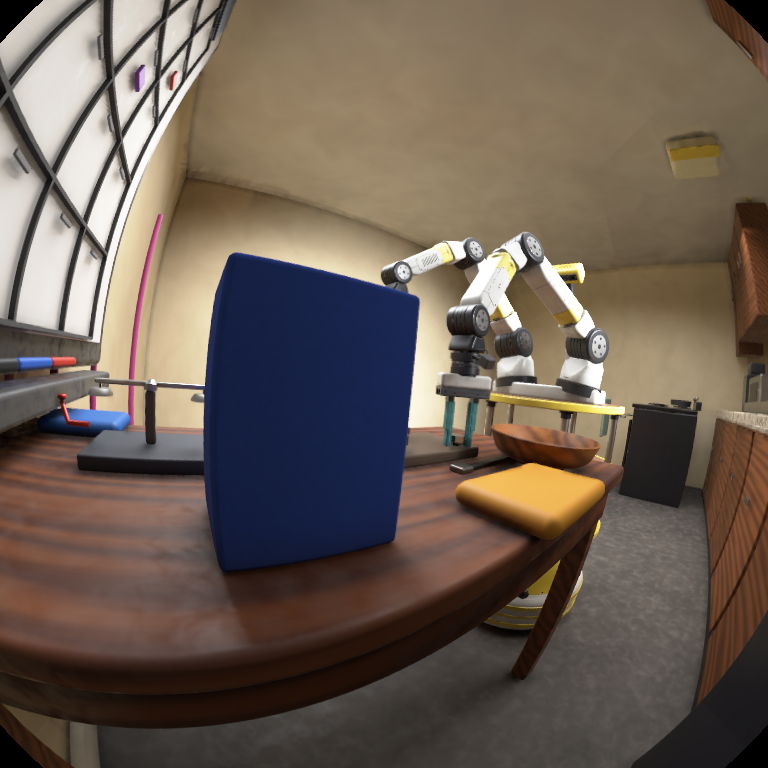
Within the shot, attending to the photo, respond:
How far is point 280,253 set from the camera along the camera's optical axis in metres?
2.813

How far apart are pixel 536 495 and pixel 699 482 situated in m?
4.053

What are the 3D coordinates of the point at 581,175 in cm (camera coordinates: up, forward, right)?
(168.4, 173.7, 159.5)

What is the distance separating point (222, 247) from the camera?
2472 millimetres

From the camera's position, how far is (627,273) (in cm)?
303.6

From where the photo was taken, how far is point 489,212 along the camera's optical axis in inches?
106.98

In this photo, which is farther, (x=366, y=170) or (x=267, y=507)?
(x=366, y=170)

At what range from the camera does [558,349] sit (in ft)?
12.997

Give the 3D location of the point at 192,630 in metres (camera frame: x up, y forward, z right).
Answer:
(-0.151, 0.120, -0.117)

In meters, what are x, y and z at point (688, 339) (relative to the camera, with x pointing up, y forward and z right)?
(0.530, 2.382, 3.626)

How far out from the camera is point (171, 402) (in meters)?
2.344

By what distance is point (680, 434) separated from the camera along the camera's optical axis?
1830 millimetres

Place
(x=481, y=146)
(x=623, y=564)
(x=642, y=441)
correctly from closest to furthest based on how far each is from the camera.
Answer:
(x=623, y=564) < (x=481, y=146) < (x=642, y=441)

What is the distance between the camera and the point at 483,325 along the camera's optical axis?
0.620m

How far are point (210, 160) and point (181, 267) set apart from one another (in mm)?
1028

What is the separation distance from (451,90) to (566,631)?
2811mm

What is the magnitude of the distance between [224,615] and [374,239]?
377.4 cm

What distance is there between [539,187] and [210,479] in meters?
2.997

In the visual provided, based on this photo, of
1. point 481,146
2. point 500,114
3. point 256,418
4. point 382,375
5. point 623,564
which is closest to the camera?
point 256,418

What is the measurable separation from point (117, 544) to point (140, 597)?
0.077 metres

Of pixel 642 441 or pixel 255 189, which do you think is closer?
pixel 642 441

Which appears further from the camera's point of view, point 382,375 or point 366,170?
point 366,170

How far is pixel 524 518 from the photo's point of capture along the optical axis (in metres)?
0.297
